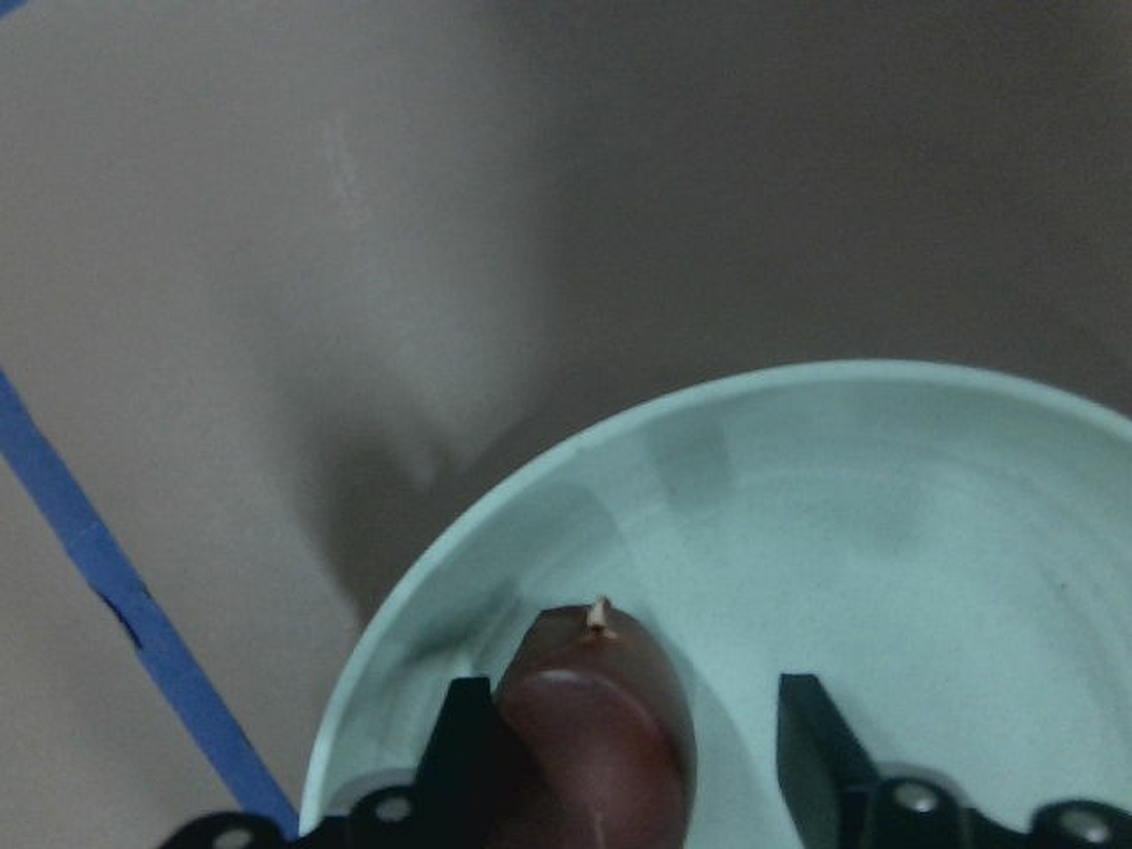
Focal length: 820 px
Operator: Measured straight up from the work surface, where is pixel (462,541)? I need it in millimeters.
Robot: It's 24 millimetres up.
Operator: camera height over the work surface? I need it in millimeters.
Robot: The camera is at 158 millimetres.
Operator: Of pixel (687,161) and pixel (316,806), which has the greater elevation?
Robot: It's pixel (316,806).
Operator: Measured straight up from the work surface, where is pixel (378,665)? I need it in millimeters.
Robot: Its height is 21 millimetres.
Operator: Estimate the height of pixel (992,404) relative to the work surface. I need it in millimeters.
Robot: It's 23 millimetres up.
